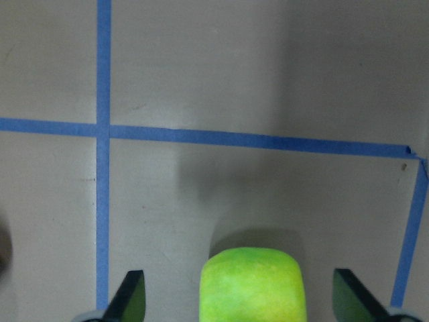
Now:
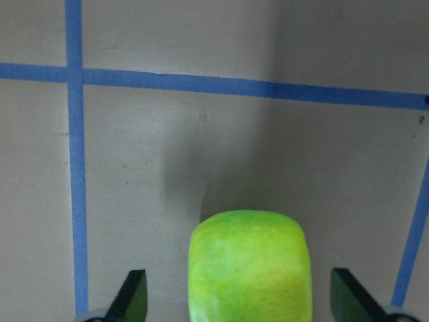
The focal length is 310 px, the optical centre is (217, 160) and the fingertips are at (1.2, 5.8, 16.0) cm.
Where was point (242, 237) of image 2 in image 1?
[246, 274]
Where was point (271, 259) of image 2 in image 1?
[271, 293]
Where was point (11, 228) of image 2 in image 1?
[42, 260]
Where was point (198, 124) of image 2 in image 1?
[207, 171]
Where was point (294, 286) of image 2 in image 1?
[290, 317]
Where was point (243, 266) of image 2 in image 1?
[247, 300]
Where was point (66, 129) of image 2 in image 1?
[93, 175]
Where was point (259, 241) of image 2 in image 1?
[260, 277]
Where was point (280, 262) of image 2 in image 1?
[279, 296]
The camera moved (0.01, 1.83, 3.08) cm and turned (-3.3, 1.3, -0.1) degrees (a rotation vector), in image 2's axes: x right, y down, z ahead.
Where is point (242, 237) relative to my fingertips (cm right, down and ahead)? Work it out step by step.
In image 1: (246, 274)
Lens distortion: small
Without the rotation = (246, 274) rotated by (3.3, -1.3, 0.1) degrees = (238, 254)
Shift in y = 254 - 237 = 17 px
Pixels from centre = 254 - 160 = 94 px
Depth = (focal length * move down - pixels from centre * move ahead) / shift = (310 * 1.83 - 94 * 3.08) / 17 = (567.3 - 289.52) / 17 = 277.78 / 17 = 16.3 cm
Right of the camera = (x - centre x) * depth / focal length = (242 - 217) * 16.3 / 310 = 1.3 cm
Down from the camera = (y - centre y) * depth / focal length = (237 - 160) * 16.3 / 310 = 4.0 cm
Offset = (right, down, depth) - fingertips = (1.3, 4.0, 16.3) - (1.2, 5.8, 16.0) = (0.1, -1.8, 0.3) cm
Is that point where the fingertips would close? maybe
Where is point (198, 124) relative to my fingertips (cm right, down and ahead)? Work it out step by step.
In image 1: (207, 171)
Lens distortion: small
Without the rotation = (207, 171) rotated by (3.3, -1.3, 0.1) degrees = (200, 153)
Shift in y = 153 - 124 = 29 px
Pixels from centre = 153 - 160 = -7 px
Depth = (focal length * move down - pixels from centre * move ahead) / shift = (310 * 1.83 - (-7) * 3.08) / 29 = (567.3 - (-21.56)) / 29 = 588.86 / 29 = 20.3 cm
Right of the camera = (x - centre x) * depth / focal length = (198 - 217) * 20.3 / 310 = -1.2 cm
Down from the camera = (y - centre y) * depth / focal length = (124 - 160) * 20.3 / 310 = -2.4 cm
Offset = (right, down, depth) - fingertips = (-1.2, -2.4, 20.3) - (1.2, 5.8, 16.0) = (-2.4, -8.2, 4.3) cm
Is that point where the fingertips would close? no
